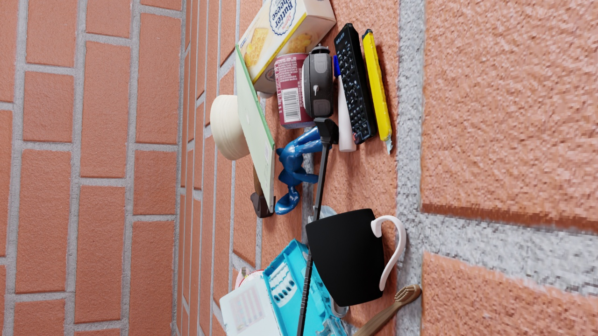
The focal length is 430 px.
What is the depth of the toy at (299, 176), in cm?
69.7
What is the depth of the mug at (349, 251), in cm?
49.4
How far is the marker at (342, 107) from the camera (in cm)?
58.4
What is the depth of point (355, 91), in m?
0.539
